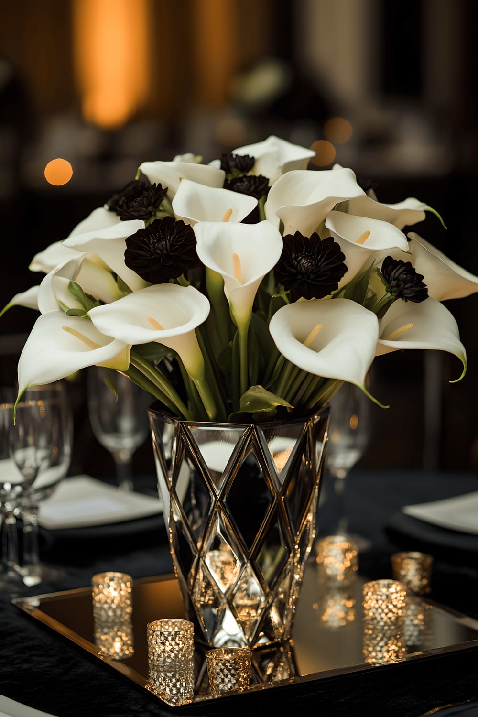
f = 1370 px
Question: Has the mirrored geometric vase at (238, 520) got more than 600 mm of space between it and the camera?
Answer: yes

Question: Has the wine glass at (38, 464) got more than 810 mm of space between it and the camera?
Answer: yes

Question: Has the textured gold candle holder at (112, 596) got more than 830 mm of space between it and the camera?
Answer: yes

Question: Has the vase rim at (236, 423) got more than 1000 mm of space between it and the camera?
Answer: yes

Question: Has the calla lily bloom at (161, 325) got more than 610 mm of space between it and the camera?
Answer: yes

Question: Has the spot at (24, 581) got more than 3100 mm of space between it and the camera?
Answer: no

